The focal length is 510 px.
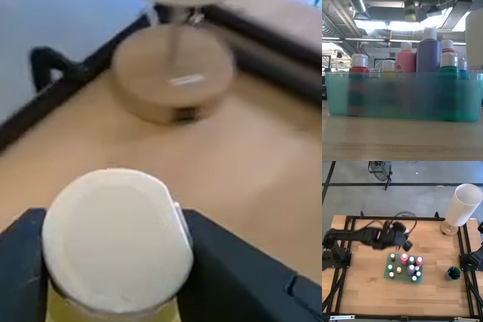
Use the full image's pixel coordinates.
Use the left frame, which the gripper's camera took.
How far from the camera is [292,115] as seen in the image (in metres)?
0.618

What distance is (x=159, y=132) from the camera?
0.588 m

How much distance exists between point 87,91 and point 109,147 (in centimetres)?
9.0

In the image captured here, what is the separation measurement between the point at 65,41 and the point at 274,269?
1960 mm

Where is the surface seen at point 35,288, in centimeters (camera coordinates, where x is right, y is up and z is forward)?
(-2.0, -2.0, 7.8)

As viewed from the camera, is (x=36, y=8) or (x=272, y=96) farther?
(x=36, y=8)

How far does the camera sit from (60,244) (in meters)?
0.089

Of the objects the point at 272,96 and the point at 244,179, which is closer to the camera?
the point at 244,179

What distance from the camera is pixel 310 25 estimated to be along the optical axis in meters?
0.710

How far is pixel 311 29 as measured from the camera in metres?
0.708

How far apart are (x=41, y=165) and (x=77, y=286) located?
1.561ft

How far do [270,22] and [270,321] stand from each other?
684 mm

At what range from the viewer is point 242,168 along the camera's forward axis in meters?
0.567

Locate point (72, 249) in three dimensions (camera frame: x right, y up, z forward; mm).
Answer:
(-16, -16, 89)

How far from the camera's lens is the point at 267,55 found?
26.07 inches

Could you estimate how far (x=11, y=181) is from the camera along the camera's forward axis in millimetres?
532

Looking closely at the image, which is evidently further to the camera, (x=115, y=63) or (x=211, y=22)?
(x=211, y=22)
